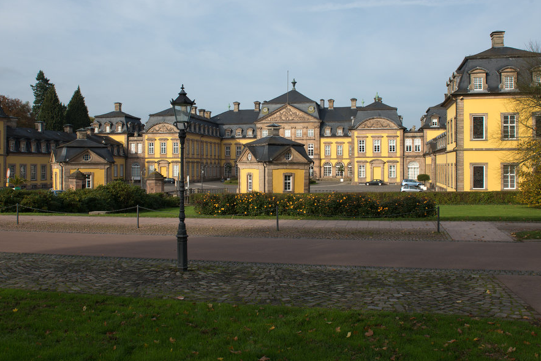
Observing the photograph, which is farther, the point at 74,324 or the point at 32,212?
the point at 32,212

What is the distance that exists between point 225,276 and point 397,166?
184ft

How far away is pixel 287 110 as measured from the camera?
228ft

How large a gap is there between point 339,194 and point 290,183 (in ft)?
30.1

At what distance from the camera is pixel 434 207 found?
67.3 ft

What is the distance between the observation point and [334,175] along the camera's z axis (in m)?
69.7

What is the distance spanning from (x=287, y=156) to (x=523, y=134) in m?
17.1

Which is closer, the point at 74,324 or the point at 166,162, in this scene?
the point at 74,324

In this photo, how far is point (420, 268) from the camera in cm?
1014

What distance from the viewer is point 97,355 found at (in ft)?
16.5

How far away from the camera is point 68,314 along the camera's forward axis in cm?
638

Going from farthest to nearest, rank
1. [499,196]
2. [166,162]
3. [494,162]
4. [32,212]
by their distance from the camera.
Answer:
[166,162] > [494,162] > [499,196] > [32,212]

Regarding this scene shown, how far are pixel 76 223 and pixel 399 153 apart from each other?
50.6 metres

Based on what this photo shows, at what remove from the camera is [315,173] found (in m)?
69.1

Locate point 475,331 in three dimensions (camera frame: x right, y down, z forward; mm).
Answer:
(2607, 1924, 5946)

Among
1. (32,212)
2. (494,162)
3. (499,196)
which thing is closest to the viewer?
(32,212)

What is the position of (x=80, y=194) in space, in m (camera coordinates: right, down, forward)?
(-10.27, 0.74, 24.40)

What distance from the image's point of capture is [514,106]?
32895mm

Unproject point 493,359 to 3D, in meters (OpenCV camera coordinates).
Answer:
(2.44, 1.96, 5.14)

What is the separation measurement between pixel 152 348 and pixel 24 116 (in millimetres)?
70421

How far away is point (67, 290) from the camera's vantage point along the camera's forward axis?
7929mm

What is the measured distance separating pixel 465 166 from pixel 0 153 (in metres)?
41.1

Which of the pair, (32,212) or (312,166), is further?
(312,166)
